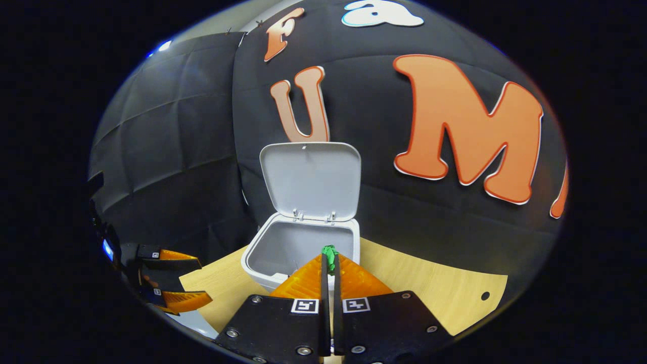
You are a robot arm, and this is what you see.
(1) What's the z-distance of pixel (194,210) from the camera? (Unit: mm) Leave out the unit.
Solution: 694
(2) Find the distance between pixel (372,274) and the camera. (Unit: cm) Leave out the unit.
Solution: 59.0
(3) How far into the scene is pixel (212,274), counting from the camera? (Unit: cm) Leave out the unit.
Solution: 58.1
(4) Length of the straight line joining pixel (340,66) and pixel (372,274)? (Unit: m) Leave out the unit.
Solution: 0.886
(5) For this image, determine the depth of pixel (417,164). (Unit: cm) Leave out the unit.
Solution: 40.5
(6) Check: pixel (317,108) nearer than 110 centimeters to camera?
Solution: Yes
